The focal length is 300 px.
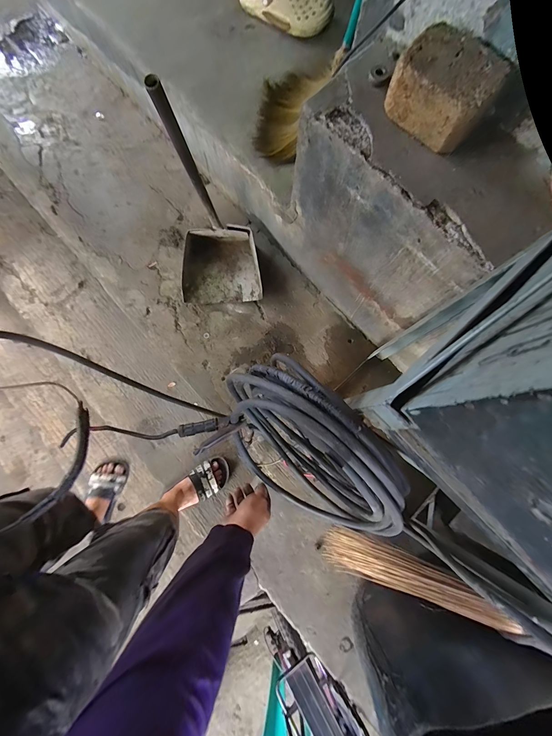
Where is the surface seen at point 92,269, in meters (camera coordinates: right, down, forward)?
(-0.629, -0.338, 1.022)

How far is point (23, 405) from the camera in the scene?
1.358m

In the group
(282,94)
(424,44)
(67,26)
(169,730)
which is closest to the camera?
(169,730)

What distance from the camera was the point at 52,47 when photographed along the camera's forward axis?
46.39 inches

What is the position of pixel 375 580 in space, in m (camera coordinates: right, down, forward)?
(0.243, 0.520, 0.729)

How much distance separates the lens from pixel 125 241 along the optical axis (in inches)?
40.06

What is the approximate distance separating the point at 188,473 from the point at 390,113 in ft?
3.717

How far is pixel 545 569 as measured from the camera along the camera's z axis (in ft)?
0.947

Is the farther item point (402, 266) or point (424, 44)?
point (402, 266)

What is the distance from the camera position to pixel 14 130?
1109 millimetres

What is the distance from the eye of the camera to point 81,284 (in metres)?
1.220

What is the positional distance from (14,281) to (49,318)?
23.6 centimetres

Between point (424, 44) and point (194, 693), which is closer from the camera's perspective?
point (194, 693)

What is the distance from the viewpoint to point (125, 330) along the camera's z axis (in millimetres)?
1168

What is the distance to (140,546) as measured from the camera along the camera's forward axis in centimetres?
55.9

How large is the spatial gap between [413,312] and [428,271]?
136 millimetres

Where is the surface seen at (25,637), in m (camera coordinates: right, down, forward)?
(-0.310, 0.333, 0.368)

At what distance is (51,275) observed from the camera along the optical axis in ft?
4.053

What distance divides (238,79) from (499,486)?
114.4 cm

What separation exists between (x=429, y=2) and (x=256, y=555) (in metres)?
1.211

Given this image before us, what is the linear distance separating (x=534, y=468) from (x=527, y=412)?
2.35 inches

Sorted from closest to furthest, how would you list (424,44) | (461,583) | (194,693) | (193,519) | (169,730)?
(169,730) → (194,693) → (424,44) → (461,583) → (193,519)

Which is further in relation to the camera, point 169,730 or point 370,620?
point 370,620
